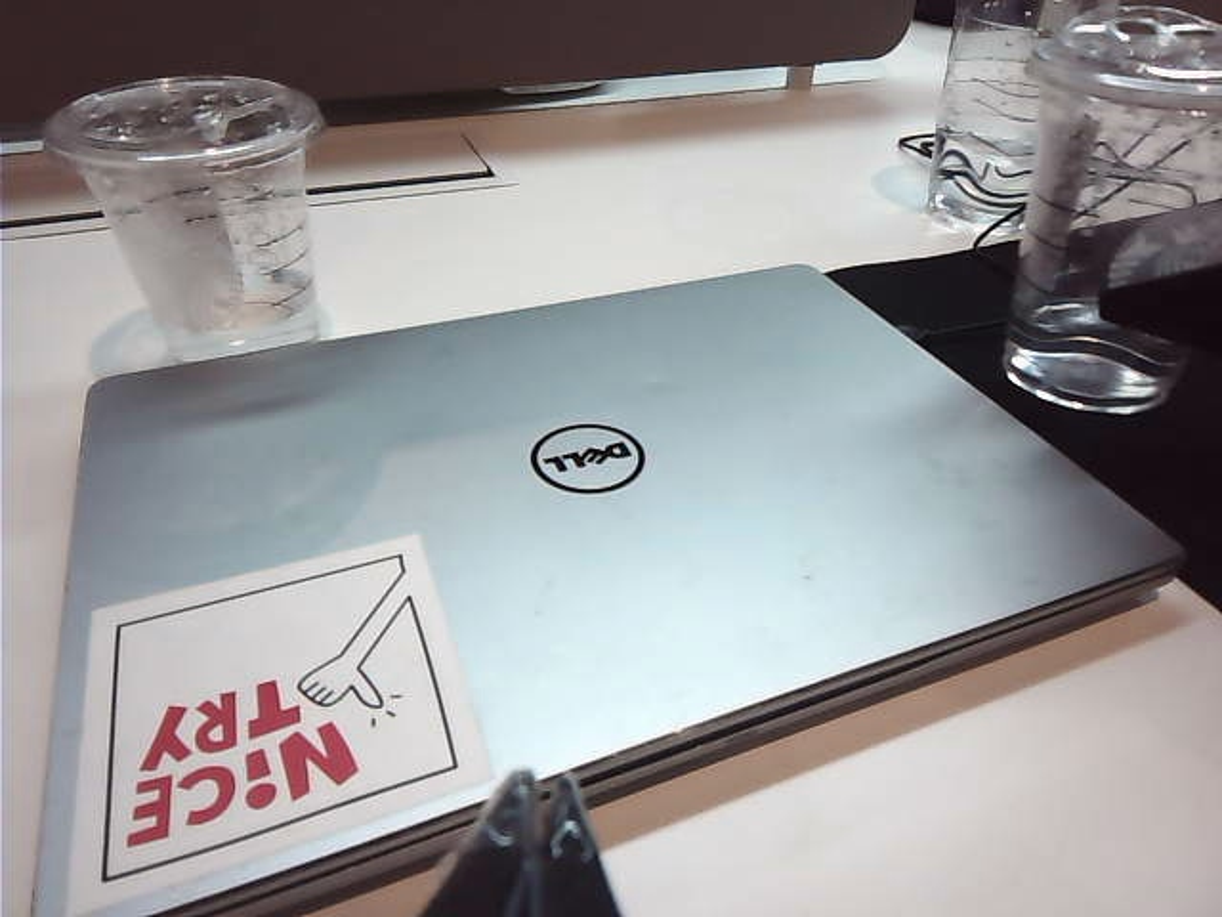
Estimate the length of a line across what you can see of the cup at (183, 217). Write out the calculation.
Real span: about 11.1 cm
Endpoints: (183, 77), (183, 360)
Span in the image = 360 - 77 = 283 px
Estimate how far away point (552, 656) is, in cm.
23.7
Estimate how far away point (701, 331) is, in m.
0.382
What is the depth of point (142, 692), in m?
0.224
